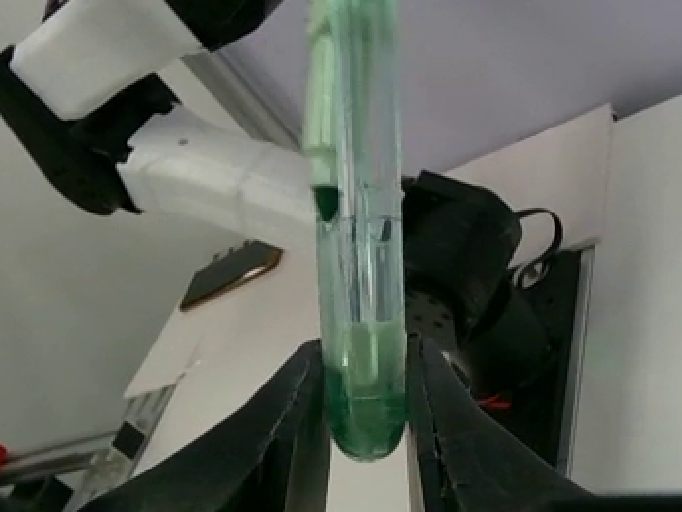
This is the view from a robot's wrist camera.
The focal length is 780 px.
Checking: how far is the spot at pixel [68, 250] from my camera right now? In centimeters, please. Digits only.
105.7

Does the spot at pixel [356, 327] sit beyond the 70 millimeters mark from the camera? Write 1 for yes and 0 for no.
1

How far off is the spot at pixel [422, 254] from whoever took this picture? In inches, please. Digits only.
16.9

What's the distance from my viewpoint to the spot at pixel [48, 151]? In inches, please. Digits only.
20.0

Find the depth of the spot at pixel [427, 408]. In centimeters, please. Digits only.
10.6

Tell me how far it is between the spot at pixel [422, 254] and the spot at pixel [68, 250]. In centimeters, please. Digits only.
74.5

